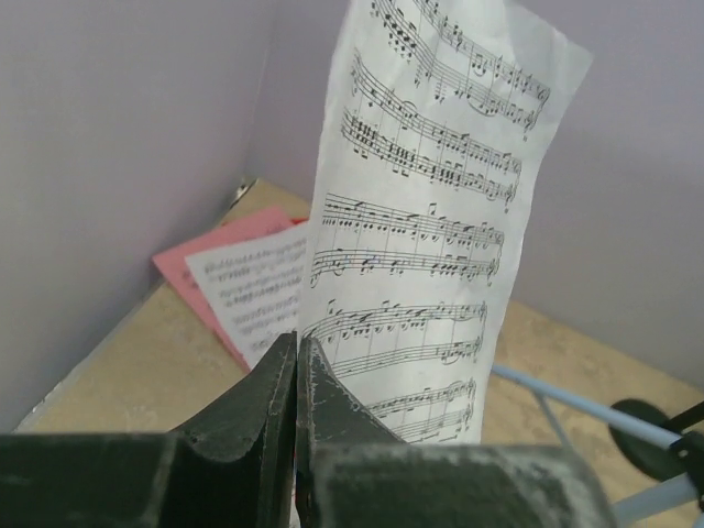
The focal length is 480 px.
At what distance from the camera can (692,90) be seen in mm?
527

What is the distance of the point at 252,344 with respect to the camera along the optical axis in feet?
1.81

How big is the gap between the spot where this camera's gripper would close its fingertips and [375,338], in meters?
0.04

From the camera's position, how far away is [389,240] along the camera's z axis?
164 mm

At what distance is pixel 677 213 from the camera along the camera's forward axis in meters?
0.61

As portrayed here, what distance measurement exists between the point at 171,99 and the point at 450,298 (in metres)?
0.39

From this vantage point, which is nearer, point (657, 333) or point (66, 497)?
point (66, 497)

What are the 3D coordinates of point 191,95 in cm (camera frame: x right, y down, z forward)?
(-17.2, -18.1, 49.7)

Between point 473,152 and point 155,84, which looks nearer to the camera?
point 473,152

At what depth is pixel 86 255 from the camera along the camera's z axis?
432 mm

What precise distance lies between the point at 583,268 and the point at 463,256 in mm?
570

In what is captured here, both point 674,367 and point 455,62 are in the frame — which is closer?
point 455,62

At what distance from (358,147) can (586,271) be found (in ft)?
2.10

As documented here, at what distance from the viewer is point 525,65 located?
17.7 centimetres

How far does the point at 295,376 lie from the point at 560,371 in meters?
0.66

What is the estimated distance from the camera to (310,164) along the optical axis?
0.73m

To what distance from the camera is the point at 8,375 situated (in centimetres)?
39.5

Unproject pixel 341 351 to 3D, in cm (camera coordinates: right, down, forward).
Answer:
(-0.4, 3.0, 16.2)

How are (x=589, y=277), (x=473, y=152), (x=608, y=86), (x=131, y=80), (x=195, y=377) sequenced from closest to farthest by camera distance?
(x=473, y=152) → (x=131, y=80) → (x=195, y=377) → (x=608, y=86) → (x=589, y=277)

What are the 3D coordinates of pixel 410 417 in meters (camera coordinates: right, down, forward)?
(0.024, 0.063, 0.197)

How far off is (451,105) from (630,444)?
2.033 ft

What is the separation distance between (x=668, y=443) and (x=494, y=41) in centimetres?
37.9

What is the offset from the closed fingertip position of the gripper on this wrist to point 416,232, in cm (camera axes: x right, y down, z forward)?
(3.9, -3.6, 2.4)

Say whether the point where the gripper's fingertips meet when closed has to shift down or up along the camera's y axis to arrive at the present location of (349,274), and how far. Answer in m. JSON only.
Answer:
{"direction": "up", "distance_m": 0.022}

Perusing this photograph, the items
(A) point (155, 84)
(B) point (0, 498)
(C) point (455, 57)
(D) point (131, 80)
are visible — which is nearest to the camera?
(B) point (0, 498)

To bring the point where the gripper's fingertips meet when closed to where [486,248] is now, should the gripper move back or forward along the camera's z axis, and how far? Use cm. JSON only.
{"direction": "forward", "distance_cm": 5.5}

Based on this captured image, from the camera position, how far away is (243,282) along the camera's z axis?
0.61 meters
